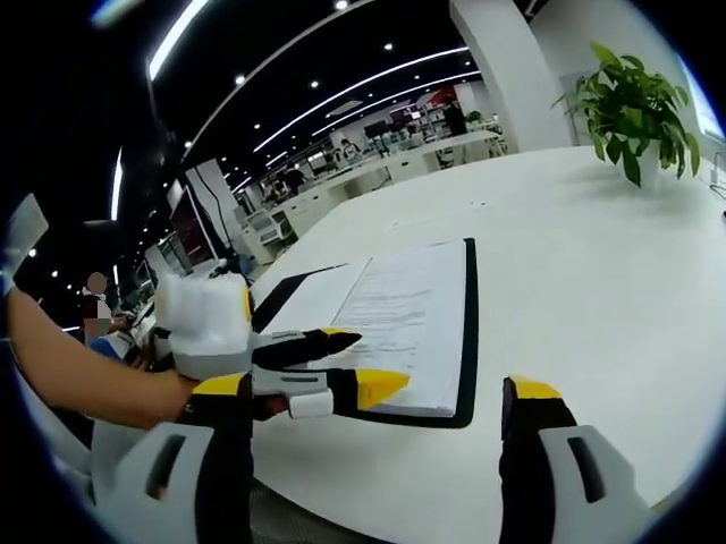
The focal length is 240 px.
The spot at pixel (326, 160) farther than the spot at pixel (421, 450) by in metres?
The spot at pixel (326, 160) sits 5.44 m further back.
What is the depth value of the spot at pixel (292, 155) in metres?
5.33 m, roughly.
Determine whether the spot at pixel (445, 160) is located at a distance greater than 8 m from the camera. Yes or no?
no
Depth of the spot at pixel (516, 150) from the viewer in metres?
Somewhere near 2.07 m.
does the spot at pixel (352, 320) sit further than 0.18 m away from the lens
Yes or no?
yes
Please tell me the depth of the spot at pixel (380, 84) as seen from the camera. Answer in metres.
4.89 m, roughly.
